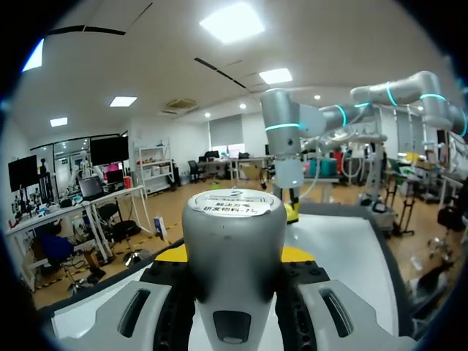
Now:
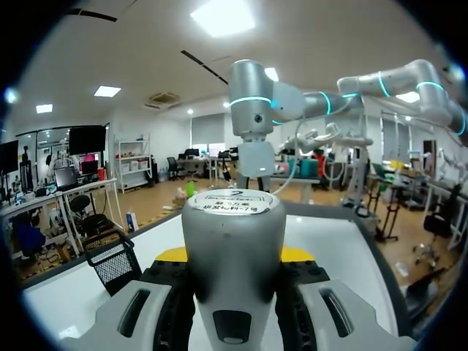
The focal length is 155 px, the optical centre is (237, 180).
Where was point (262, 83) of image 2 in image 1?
[290, 111]
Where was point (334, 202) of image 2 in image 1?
[353, 198]
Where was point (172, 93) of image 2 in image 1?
[188, 98]
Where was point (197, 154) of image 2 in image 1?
[217, 156]
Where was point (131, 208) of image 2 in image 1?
[158, 213]
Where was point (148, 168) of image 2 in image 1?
[170, 172]
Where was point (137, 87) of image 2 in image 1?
[153, 95]
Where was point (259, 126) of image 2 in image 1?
[291, 148]
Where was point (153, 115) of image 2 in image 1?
[170, 120]
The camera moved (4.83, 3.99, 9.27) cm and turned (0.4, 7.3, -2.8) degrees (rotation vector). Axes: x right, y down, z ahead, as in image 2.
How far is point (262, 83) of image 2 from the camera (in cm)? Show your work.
In image 1: (290, 111)
Lens distortion: too large to triangulate
Depth by eye ≈ 29.8 cm
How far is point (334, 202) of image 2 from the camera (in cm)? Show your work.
In image 1: (353, 198)
Lens distortion: too large to triangulate
Depth by eye ≈ 266.7 cm
